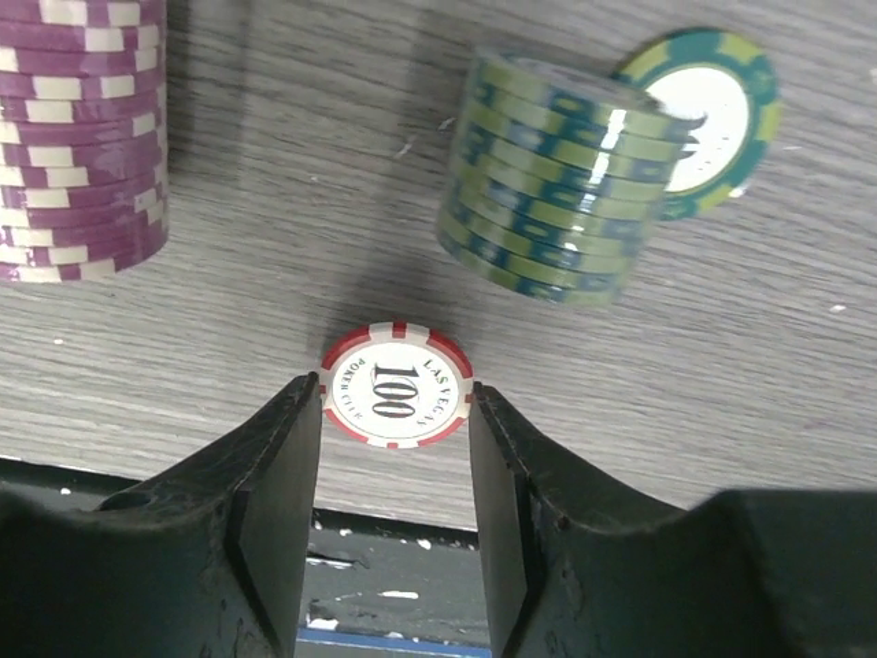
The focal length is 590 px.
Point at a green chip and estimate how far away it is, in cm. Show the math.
Position in the image: (585, 96)
Endpoints: (474, 65), (693, 127)
Size in the image = sqrt((693 - 474)^2 + (127 - 65)^2) = 228 px
Actual size ≈ 3.6 cm
Depth = focal length * actual size / size in the image = 590 * 3.6 / 228 = 9.3 cm
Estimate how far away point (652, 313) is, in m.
0.154
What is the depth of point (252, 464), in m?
0.091
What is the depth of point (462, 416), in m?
0.157
